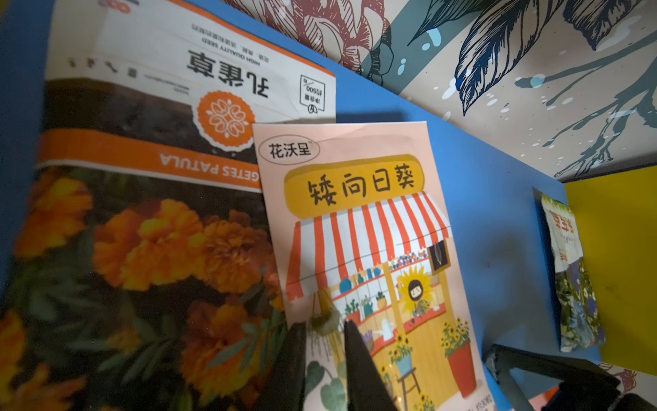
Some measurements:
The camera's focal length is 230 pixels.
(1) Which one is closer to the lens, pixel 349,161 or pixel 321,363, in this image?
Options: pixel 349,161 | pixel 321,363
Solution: pixel 321,363
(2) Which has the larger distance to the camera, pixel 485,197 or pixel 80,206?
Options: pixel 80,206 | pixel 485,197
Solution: pixel 485,197
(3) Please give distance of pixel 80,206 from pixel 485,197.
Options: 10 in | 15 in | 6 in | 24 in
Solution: 10 in
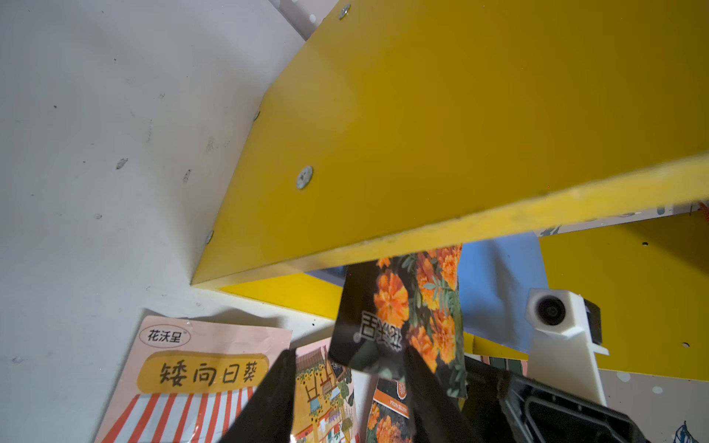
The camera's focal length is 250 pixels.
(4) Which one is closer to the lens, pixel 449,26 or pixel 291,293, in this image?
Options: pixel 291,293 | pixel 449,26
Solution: pixel 449,26
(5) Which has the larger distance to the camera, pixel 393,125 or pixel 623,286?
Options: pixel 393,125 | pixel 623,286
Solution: pixel 623,286
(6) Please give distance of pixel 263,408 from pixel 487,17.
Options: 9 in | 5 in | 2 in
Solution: 5 in
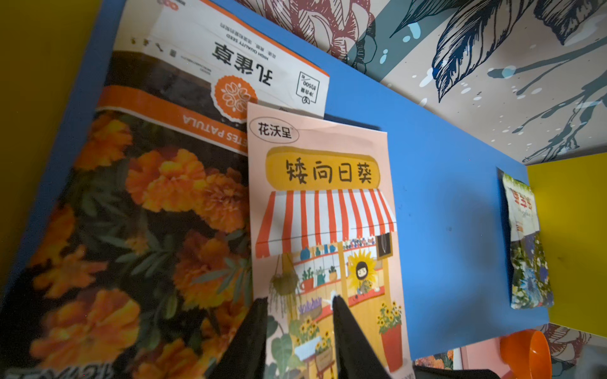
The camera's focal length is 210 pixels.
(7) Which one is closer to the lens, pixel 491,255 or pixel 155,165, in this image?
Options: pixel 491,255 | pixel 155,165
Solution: pixel 155,165
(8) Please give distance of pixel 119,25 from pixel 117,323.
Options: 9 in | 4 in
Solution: 4 in
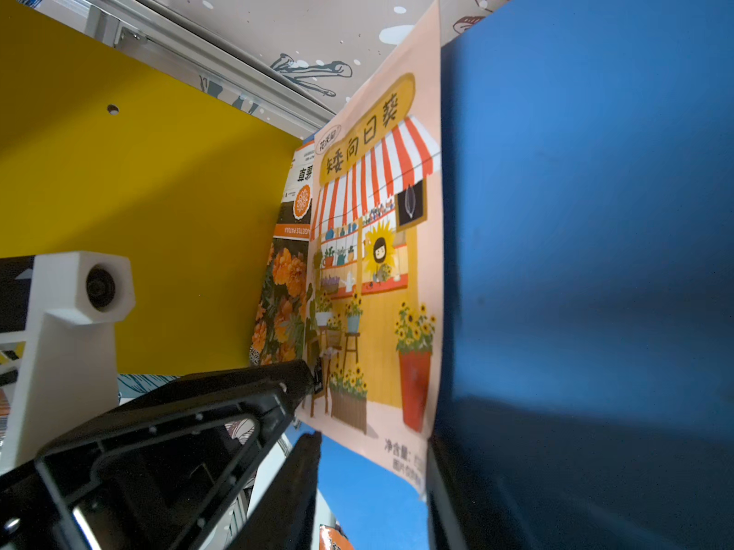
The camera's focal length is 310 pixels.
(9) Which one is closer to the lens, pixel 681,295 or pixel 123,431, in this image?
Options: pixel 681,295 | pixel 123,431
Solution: pixel 681,295
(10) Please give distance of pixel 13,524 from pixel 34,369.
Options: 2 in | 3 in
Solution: 2 in
